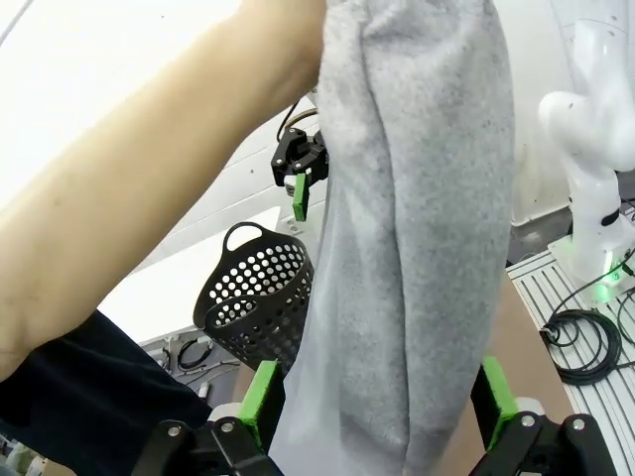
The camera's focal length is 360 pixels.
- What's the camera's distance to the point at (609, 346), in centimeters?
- 49 cm
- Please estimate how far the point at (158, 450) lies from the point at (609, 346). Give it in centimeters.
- 74 cm
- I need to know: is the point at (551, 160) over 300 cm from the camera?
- no
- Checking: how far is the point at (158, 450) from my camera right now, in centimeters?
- 8 cm
